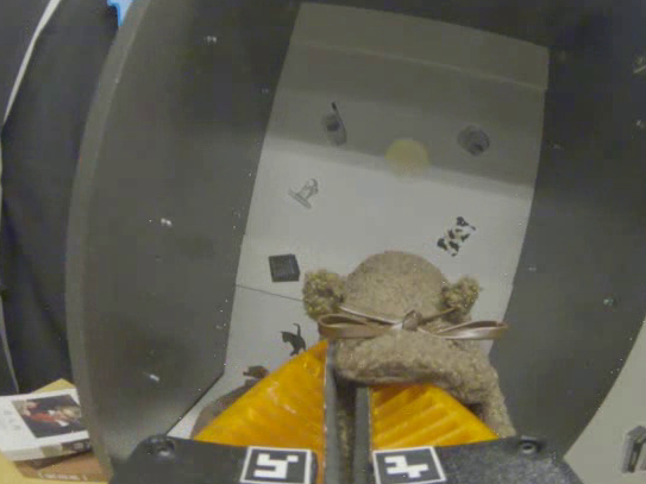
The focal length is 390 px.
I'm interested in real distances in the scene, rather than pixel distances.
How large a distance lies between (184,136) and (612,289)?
353mm

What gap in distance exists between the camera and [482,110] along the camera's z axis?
0.441 meters

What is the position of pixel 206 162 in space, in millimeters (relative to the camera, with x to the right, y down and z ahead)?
(-105, -79, 330)

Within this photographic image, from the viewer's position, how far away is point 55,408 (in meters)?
0.540

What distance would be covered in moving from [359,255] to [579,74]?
0.359 metres

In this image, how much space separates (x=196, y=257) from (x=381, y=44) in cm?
38.0

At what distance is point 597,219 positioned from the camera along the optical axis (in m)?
0.274

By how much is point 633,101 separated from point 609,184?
83 mm

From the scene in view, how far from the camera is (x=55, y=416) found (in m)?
0.516

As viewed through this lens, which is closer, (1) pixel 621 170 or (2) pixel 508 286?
(1) pixel 621 170

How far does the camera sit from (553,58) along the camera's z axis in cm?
39.2

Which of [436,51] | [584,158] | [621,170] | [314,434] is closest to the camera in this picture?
[314,434]

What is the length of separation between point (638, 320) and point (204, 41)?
0.387 metres

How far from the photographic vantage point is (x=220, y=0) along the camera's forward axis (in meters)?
0.249

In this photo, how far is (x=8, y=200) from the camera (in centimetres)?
70.5

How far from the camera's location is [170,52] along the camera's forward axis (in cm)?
21.8

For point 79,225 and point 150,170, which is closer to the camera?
point 79,225

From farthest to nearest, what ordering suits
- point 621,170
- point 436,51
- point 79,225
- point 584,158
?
point 436,51 > point 584,158 > point 621,170 > point 79,225

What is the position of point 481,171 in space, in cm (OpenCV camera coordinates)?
(19.7, -9.7, 45.0)

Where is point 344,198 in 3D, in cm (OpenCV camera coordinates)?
(2.6, -6.2, 47.7)

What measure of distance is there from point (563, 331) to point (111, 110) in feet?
1.297

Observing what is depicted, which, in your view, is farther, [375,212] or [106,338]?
[375,212]

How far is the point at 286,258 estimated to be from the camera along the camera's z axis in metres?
0.492
